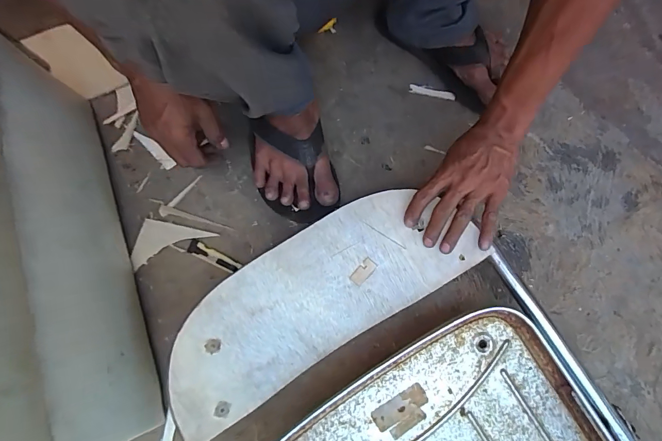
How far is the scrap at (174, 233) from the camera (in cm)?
53.8
